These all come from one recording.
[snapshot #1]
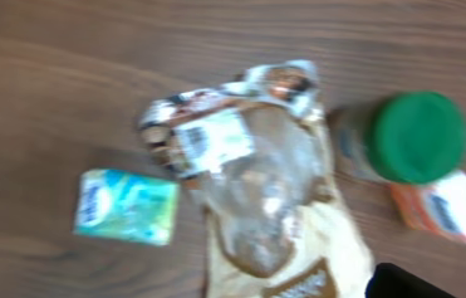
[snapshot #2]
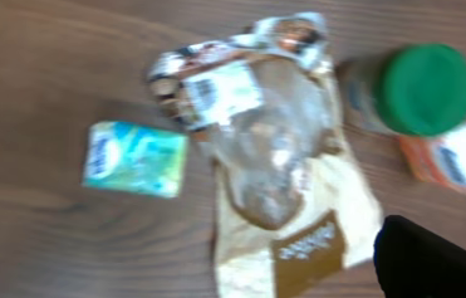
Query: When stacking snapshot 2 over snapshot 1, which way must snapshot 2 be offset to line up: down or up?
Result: Down
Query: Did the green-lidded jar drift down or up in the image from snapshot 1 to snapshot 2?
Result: Up
